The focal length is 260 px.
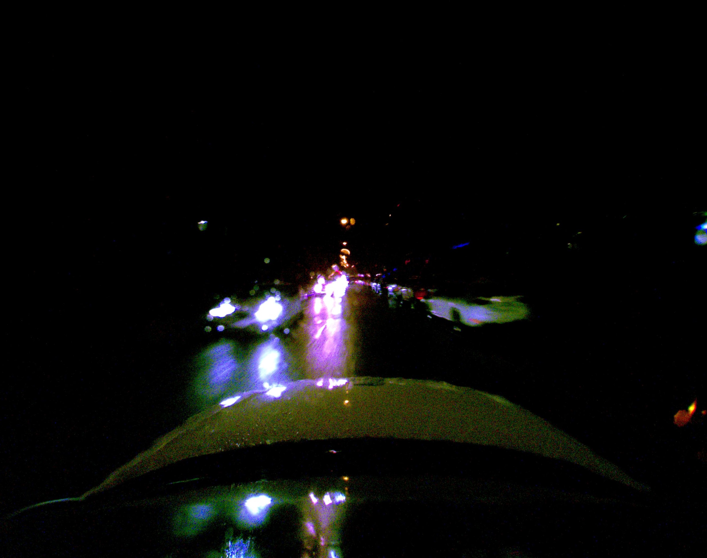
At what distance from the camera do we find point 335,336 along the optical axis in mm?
7073

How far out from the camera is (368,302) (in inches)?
659

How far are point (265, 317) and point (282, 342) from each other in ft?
5.00

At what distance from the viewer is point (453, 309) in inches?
299

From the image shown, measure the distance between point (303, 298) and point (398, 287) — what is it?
938cm

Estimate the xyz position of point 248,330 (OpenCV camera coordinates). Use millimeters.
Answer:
(-3131, 1488, 7528)

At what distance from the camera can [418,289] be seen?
41.4 feet

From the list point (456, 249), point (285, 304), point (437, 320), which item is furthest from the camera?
point (456, 249)

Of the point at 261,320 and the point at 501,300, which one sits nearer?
the point at 501,300

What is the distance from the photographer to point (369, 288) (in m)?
39.6

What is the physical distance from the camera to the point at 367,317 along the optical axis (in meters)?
10.2

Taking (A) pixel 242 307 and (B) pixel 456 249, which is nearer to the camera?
(A) pixel 242 307

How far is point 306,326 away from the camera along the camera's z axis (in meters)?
8.58

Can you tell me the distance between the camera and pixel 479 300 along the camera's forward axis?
21.6 ft

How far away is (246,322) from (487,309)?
6.34 metres

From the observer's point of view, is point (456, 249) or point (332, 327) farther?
point (456, 249)

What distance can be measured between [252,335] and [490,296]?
21.1ft

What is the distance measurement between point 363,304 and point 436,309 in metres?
6.97

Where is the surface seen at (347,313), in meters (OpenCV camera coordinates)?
(-0.48, 1.57, 11.61)

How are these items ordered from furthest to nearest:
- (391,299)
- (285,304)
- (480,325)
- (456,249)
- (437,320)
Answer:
(456,249), (391,299), (437,320), (285,304), (480,325)

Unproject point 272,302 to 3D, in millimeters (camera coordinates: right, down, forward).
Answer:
(-2615, 733, 8028)

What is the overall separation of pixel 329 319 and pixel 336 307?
3.89 m

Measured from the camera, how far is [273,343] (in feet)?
25.4
